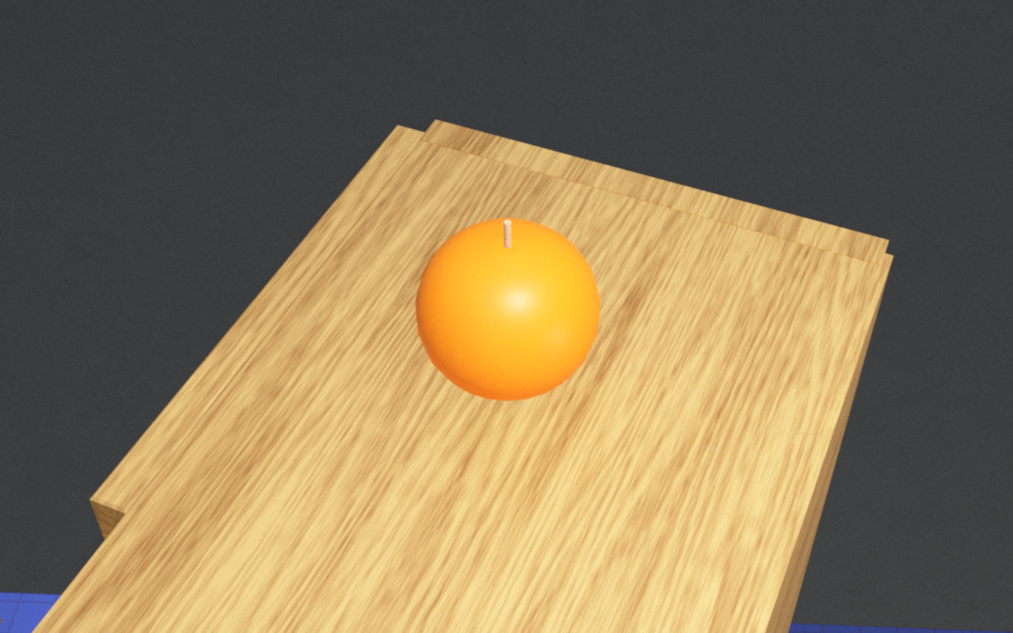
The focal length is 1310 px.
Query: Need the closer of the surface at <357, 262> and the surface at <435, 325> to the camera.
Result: surface at <435, 325>
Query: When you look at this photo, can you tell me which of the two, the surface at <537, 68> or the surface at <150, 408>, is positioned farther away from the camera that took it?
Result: surface at <537, 68>
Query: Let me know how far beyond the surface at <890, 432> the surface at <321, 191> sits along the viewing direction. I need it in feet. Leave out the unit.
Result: 1.3
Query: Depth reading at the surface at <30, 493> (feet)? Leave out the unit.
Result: 6.3
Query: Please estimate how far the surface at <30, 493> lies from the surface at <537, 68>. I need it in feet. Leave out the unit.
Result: 4.3
